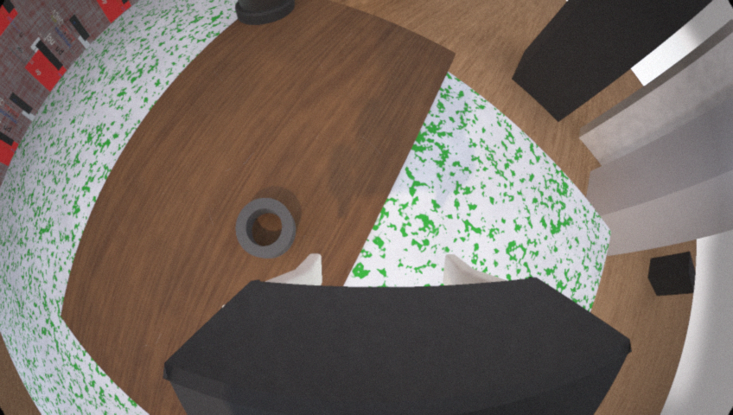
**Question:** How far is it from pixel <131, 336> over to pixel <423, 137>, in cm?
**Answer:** 39.1 cm

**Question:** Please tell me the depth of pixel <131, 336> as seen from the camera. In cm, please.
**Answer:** 17.0 cm

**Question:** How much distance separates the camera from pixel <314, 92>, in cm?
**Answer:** 26.2 cm

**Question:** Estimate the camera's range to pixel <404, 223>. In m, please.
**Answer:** 0.245 m

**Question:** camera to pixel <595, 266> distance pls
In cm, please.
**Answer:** 27.4 cm

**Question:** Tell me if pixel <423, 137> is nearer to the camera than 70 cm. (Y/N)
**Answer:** Y

